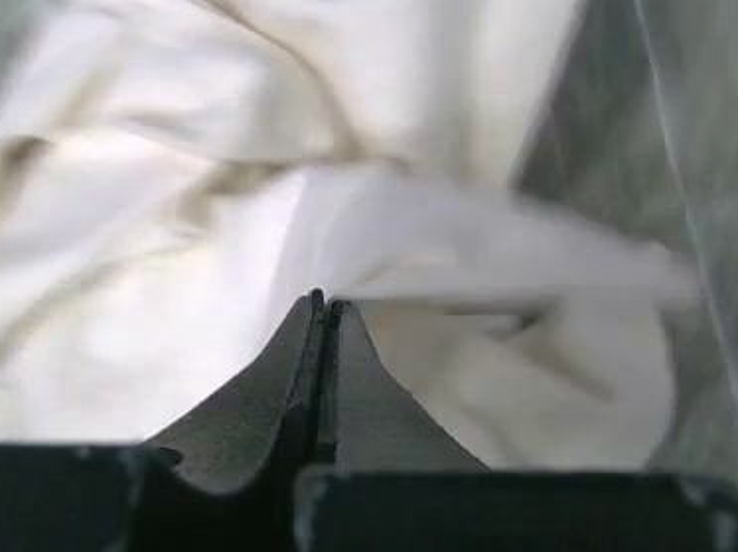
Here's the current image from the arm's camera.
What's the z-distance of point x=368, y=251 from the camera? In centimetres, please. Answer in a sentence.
Seen from the camera, point x=368, y=251 lies at a depth of 20.5cm.

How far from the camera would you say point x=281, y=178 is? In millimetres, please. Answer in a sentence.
The z-distance from the camera to point x=281, y=178 is 236mm.

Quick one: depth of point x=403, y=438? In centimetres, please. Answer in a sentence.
The camera is separated from point x=403, y=438 by 8.4cm.

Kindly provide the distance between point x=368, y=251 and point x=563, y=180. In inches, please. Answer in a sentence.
Measured in 3D, the distance from point x=368, y=251 to point x=563, y=180 is 4.5in.

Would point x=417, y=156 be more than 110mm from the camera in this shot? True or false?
True.

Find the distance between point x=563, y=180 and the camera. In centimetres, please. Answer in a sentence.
The camera is separated from point x=563, y=180 by 28.7cm.

